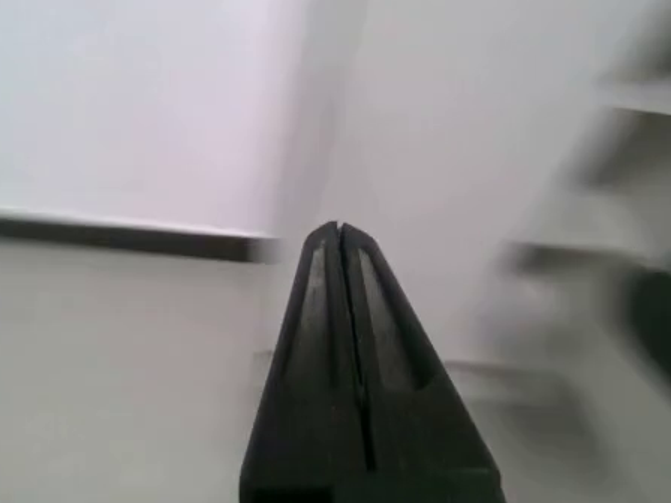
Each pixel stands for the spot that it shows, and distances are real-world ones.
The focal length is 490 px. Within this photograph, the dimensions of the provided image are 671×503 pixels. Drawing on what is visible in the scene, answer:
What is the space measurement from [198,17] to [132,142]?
7.80 inches

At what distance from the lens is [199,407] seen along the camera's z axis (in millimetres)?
679

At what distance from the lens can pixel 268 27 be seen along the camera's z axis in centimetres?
53.4

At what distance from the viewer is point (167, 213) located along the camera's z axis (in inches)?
28.82

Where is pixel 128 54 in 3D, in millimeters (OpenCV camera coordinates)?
(-241, -227, 543)

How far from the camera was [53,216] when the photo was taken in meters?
0.71

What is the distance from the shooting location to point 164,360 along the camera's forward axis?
703mm

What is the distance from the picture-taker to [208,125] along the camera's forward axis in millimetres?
619

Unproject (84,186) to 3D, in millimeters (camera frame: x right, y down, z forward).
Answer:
(-366, -95, 678)

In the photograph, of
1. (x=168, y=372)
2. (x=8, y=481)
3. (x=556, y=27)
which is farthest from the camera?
(x=168, y=372)

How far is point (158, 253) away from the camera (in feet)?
2.59

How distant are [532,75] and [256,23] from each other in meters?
0.31

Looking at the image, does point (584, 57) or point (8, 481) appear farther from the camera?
point (8, 481)

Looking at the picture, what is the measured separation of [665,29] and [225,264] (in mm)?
652

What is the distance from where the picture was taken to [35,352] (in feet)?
2.16

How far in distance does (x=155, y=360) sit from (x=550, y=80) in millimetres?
613

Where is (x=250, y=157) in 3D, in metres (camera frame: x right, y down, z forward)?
(-0.120, -0.129, 0.667)

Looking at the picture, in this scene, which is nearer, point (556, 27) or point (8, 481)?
point (556, 27)

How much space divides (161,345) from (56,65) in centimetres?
40.4

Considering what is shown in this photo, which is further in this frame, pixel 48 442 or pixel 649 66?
pixel 48 442

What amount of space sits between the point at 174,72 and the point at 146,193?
208mm

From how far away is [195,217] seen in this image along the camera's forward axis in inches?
29.37

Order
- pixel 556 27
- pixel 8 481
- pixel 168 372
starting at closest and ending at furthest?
1. pixel 556 27
2. pixel 8 481
3. pixel 168 372
